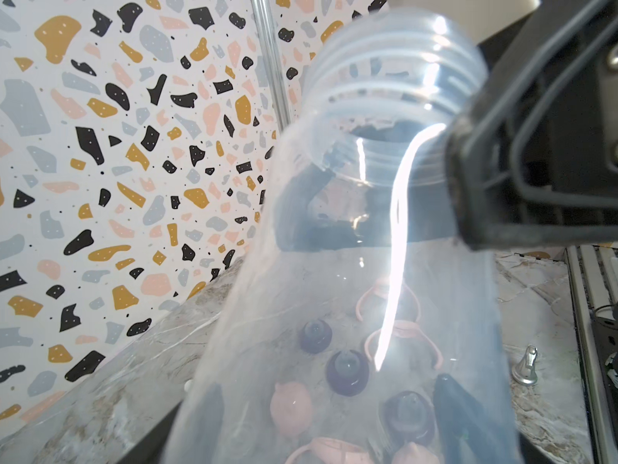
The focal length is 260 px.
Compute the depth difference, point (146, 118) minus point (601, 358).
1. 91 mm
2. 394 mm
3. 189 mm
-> 3
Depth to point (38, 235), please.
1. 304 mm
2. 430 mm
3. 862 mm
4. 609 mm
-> 2
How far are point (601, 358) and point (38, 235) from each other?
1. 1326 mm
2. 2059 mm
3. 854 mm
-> 3
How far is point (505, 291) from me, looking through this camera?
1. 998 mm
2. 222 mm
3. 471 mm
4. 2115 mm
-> 3
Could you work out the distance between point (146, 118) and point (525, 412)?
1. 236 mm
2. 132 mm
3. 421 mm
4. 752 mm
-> 4
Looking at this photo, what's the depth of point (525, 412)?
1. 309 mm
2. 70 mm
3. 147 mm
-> 1
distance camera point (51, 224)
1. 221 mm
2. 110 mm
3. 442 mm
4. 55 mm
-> 3
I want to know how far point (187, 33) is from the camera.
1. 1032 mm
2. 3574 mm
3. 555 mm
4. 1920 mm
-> 3
